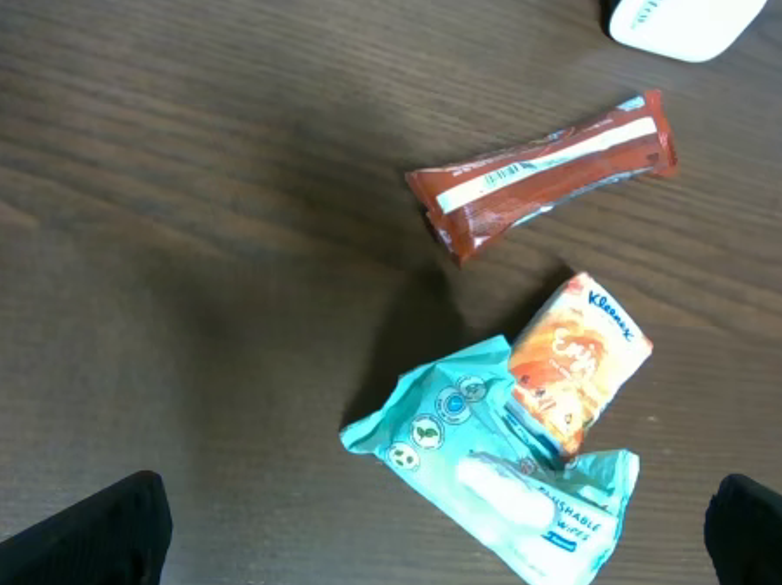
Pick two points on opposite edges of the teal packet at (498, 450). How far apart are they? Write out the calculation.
Real size ~ 10.5 cm
Endpoints: (404, 377), (616, 542)
Size in pixels = sqrt((616 - 404)**2 + (542 - 377)**2) = 269 px
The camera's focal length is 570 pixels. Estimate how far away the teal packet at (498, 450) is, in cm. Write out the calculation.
Distance = focal length * real size / size in pixels = 570 * 10.5 / 269 = 22.2 cm
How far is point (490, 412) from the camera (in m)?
0.218
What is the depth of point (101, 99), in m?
0.247
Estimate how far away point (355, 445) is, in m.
0.233
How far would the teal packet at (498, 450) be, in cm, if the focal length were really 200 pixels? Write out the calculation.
Distance = focal length * real size / size in pixels = 200 * 10.5 / 269 = 7.8 cm
